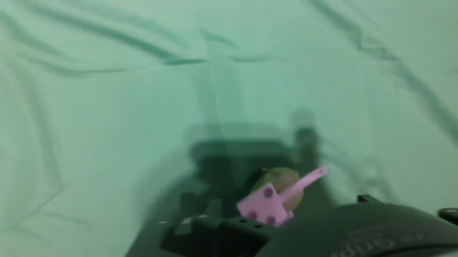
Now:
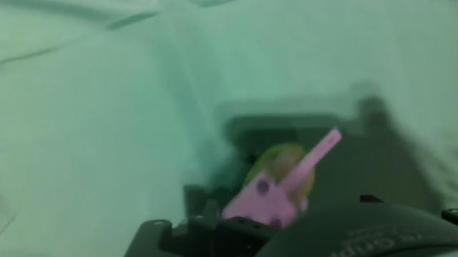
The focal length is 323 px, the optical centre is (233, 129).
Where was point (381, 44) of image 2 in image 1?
[359, 113]
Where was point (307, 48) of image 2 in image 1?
[306, 105]
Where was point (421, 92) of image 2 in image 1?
[382, 153]
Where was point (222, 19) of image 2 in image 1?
[250, 74]
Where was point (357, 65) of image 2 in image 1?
[339, 124]
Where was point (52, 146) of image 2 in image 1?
[106, 143]
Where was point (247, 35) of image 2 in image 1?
[266, 88]
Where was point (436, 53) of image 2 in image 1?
[397, 126]
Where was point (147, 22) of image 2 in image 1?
[196, 65]
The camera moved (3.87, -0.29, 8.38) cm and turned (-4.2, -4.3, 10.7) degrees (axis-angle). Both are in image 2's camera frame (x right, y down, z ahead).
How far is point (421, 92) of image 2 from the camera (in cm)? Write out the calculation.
Same point in image 1: (382, 153)
Lens distortion: small
Without the rotation = (382, 153) rotated by (4.2, 4.3, -10.7) degrees = (412, 98)
Shift in x = 412 - 421 = -9 px, too small to triangulate
Depth ~ 28.6 cm
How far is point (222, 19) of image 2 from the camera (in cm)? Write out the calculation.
Same point in image 1: (250, 74)
Lens distortion: small
Without the rotation = (250, 74) rotated by (4.2, 4.3, -10.7) degrees = (262, 44)
Shift in x = 262 - 222 = 40 px
Pixels from centre = 262 - 233 = 29 px
Depth = (focal length * move right - pixels from centre * move ahead) / shift = (323 * 3.87 - 29 * 8.38) / 40 = (1250.01 - 243.02) / 40 = 1006.99 / 40 = 25.2 cm
